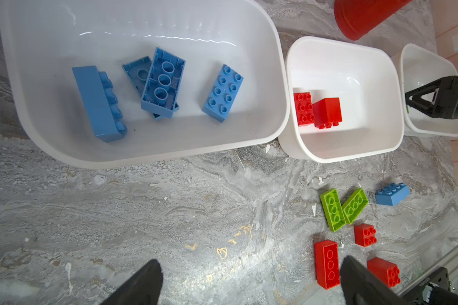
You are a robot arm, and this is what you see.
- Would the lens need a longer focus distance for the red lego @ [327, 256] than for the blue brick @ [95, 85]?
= yes
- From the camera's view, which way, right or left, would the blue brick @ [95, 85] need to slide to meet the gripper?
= right
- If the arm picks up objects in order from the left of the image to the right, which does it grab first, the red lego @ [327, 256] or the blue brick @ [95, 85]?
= the blue brick
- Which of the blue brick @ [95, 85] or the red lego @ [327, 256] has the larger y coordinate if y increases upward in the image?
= the blue brick
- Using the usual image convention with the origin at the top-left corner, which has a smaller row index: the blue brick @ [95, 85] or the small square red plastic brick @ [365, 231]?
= the blue brick
